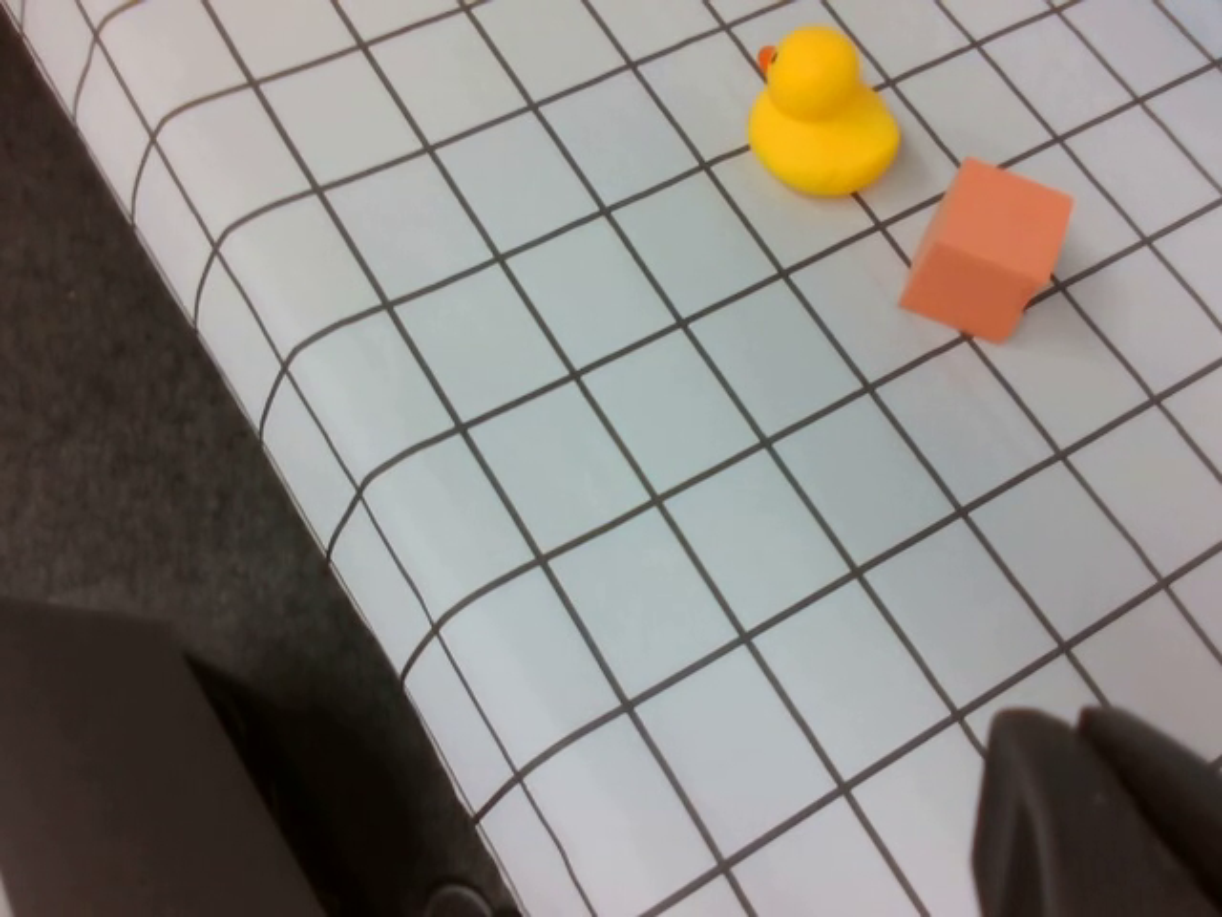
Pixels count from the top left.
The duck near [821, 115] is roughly 4.2 centimetres across.
